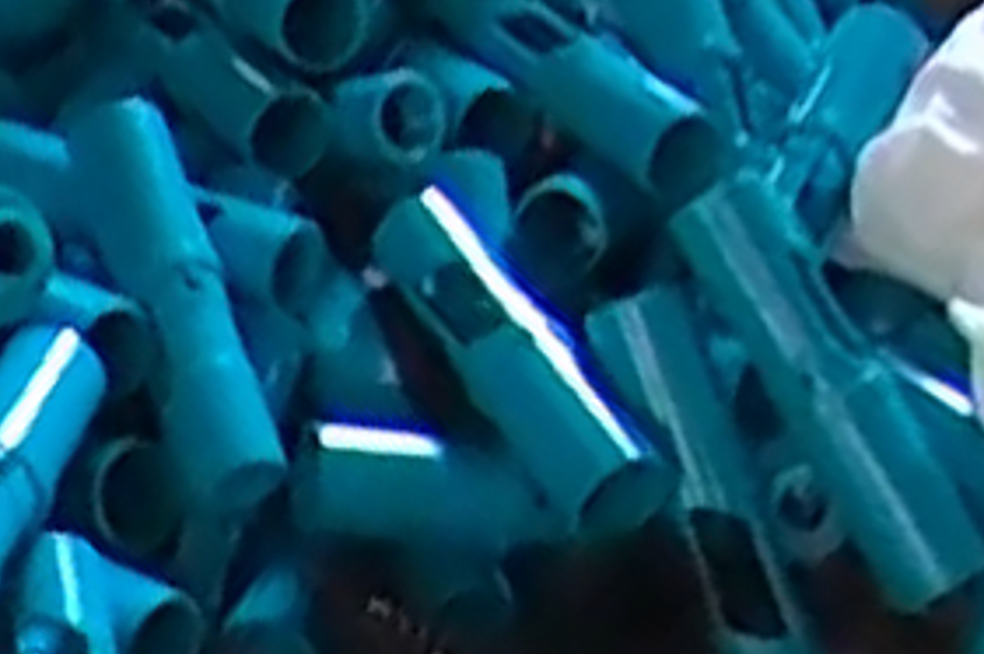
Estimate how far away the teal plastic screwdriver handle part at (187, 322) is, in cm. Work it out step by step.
Opposite edges: (102, 105), (248, 513)
True size ~ 11.9 cm
Apparent size = sqrt((248 - 102)**2 + (513 - 105)**2) = 433 px
Focal length ~ 2130 px
Depth = focal length * true size / apparent size = 2130 * 11.9 / 433 = 58.5 cm
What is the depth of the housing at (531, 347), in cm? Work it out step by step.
Opposite edges: (395, 204), (639, 526)
True size ~ 11.3 cm
Apparent size = sqrt((639 - 395)**2 + (526 - 204)**2) = 404 px
Depth = focal length * true size / apparent size = 2130 * 11.3 / 404 = 59.6 cm
